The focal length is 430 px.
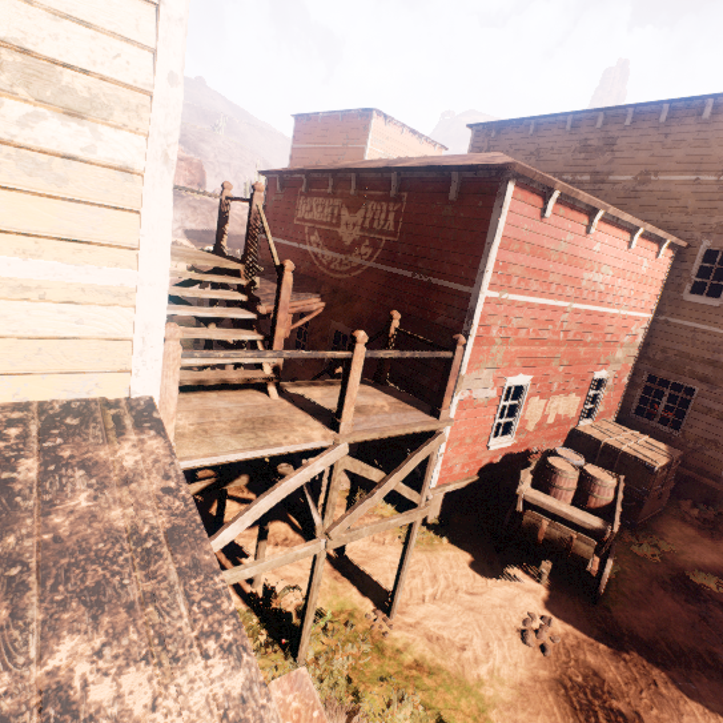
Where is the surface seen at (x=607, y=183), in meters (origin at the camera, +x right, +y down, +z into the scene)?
(8.09, -5.89, 13.76)

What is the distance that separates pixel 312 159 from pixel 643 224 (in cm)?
2548

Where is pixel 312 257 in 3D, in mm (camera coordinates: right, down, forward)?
(-1425, -3026, 12225)

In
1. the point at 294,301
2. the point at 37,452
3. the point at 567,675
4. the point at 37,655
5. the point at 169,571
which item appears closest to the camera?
the point at 37,655

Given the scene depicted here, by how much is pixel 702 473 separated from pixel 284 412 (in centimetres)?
1282

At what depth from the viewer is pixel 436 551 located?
8408 mm

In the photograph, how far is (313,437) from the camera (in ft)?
15.2

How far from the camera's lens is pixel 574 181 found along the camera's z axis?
48.0 feet

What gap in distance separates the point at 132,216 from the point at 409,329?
22.9 ft

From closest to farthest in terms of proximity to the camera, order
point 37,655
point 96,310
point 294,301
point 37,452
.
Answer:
1. point 37,655
2. point 37,452
3. point 96,310
4. point 294,301

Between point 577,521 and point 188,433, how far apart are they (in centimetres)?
689

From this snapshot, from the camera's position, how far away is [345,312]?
10.9 metres

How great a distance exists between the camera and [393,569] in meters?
7.76

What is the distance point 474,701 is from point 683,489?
10399 mm

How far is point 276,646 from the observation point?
5909 millimetres

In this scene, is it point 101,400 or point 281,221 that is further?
point 281,221

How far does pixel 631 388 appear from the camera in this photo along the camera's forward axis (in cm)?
1337

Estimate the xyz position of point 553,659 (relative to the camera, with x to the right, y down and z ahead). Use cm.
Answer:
(291, 451, 659)

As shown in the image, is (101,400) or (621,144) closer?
(101,400)

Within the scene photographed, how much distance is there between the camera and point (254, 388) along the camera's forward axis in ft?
18.6

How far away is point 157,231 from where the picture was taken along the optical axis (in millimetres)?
2556

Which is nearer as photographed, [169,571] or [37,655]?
[37,655]

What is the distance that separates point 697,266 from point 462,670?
12.2 metres
